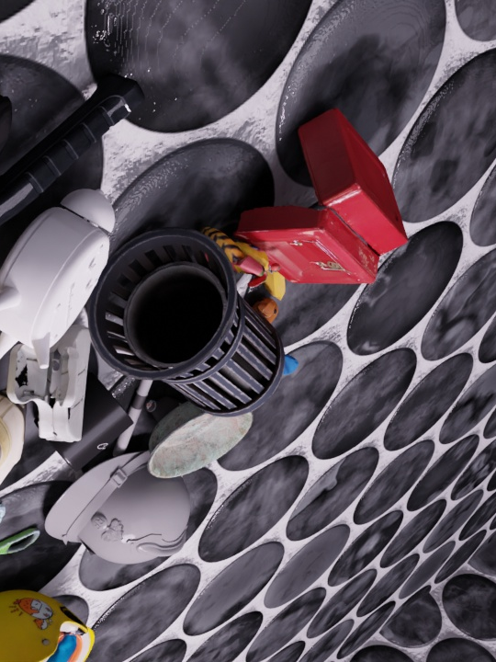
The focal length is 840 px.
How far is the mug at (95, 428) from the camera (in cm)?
99.7
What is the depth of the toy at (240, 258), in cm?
96.5
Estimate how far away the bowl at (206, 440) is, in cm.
112.0
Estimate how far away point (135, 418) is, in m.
1.090
